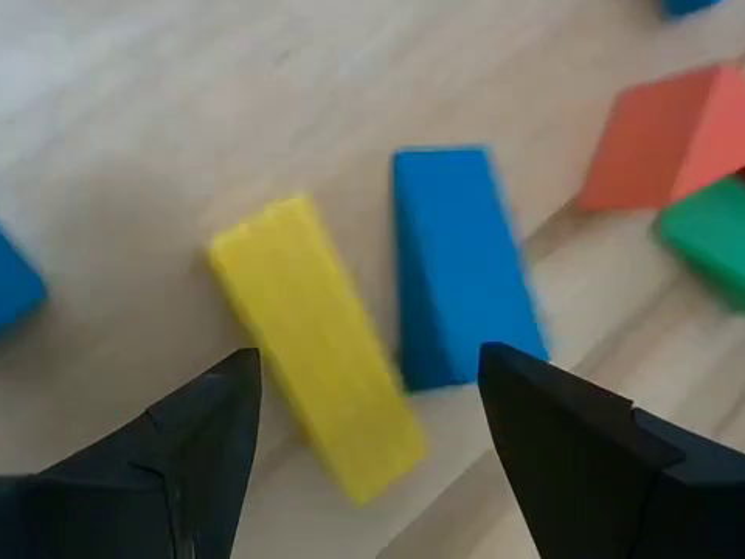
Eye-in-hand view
Which horizontal direction in the image must a gripper holding the blue bar located at x=461, y=266 go to deliver it to the yellow bar located at x=317, y=345, left or right?
[A] left
[B] right
[A] left
Along the image's horizontal, which way should someone push the yellow bar located at x=317, y=345 to move it toward the blue bar located at x=461, y=266, right or left?
[A] right
[B] left
[A] right
